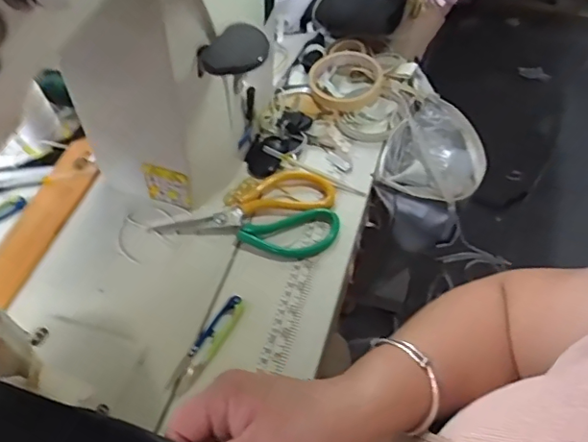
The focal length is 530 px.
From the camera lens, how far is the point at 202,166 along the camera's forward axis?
0.55 m

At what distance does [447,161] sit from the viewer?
612mm

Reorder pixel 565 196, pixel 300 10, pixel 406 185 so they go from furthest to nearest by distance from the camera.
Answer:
1. pixel 565 196
2. pixel 300 10
3. pixel 406 185

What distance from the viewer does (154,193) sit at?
566 mm

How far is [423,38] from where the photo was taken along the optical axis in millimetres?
730

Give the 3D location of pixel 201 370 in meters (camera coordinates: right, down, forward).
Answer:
(-0.082, 0.131, 0.469)

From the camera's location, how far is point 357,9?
654 millimetres

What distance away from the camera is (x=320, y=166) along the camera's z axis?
0.60 m

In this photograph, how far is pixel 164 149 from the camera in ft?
1.73

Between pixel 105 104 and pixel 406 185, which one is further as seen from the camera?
pixel 406 185

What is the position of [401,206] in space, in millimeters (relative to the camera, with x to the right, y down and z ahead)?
(125, -17, 624)

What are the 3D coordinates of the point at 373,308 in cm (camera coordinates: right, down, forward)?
(17.6, 19.5, 118.5)

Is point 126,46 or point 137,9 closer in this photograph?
point 137,9

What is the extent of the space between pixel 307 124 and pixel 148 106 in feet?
0.70

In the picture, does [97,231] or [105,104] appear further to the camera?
[97,231]

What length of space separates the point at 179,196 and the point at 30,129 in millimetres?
212

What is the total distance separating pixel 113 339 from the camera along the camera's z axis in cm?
48.4

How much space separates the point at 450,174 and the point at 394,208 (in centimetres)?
7.3

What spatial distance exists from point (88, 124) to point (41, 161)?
166 millimetres

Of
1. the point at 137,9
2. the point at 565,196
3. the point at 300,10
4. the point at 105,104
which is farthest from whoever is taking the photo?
the point at 565,196

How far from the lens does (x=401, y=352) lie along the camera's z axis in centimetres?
36.1

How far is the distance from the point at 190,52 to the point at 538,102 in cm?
146.7

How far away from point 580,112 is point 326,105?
4.287ft
